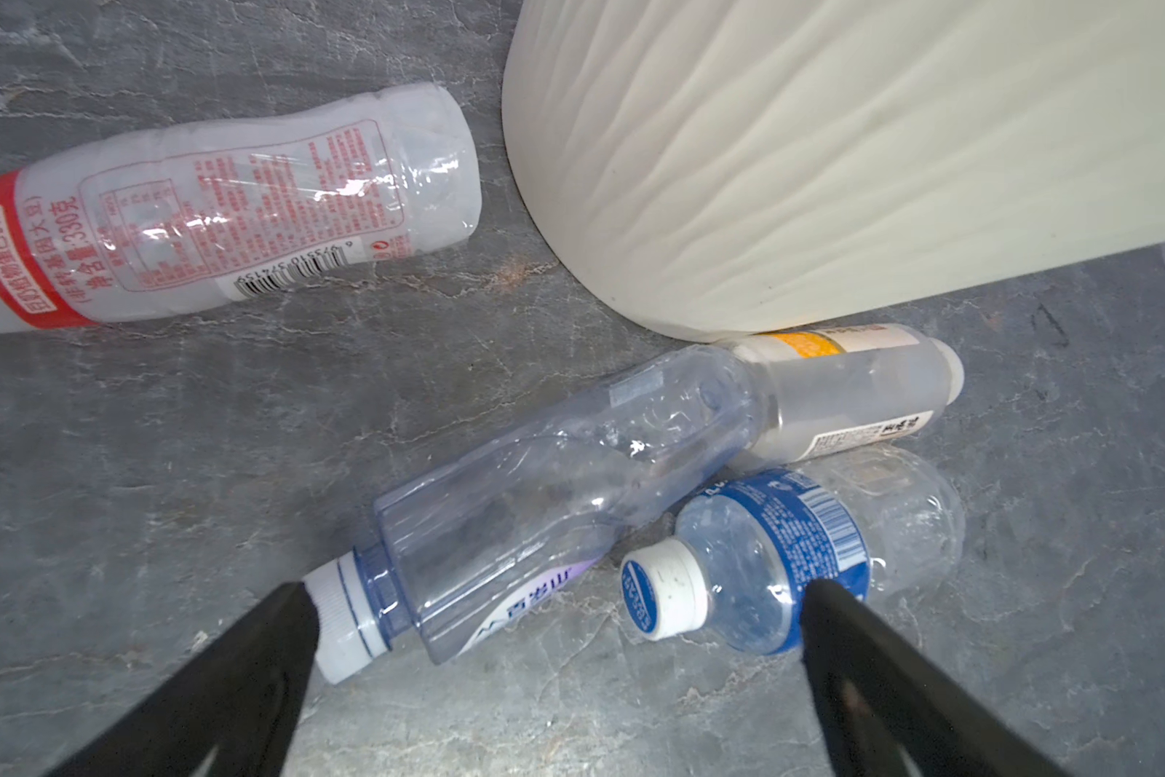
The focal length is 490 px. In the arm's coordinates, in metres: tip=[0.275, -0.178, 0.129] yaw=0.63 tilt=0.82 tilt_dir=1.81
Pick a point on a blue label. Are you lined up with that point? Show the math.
Blue label: at (642, 608)
Where the gripper would land if it went straight down: (464, 566)
Offset right in the image ≈ 0.074 m
Offset up in the image ≈ -0.021 m
Image right, in the arm's axes = (cos(yaw), sin(yaw)) = (cos(0.63), sin(0.63)) = (0.808, 0.589)
Image up, in the arm's axes = (-sin(yaw), cos(yaw)) = (-0.589, 0.808)
Move = offset right · image right + offset up · image up = 0.074 · (0.808, 0.589) + (-0.021) · (-0.589, 0.808) = (0.072, 0.027) m
New position = tip + move = (0.275, -0.178) + (0.072, 0.027) = (0.347, -0.151) m
Distance to move = √(0.072² + 0.027²) = 0.077 m
Lined up (within 0.02 m)? 0.077 ≥ 0.02, so no
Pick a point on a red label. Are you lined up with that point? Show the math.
Red label: at (17, 277)
Where the gripper would land if it went straight down: (464, 566)
Offset right in the image ≈ -0.126 m
Offset up in the image ≈ 0.076 m
Image right, in the arm's axes = (cos(yaw), sin(yaw)) = (cos(0.63), sin(0.63)) = (0.808, 0.589)
Image up, in the arm's axes = (-sin(yaw), cos(yaw)) = (-0.589, 0.808)
Move = offset right · image right + offset up · image up = -0.126 · (0.808, 0.589) + 0.076 · (-0.589, 0.808) = (-0.147, -0.013) m
New position = tip + move = (0.275, -0.178) + (-0.147, -0.013) = (0.128, -0.191) m
Distance to move = √((-0.147)² + (-0.013)²) = 0.148 m
Lined up (within 0.02 m)? 0.148 ≥ 0.02, so no
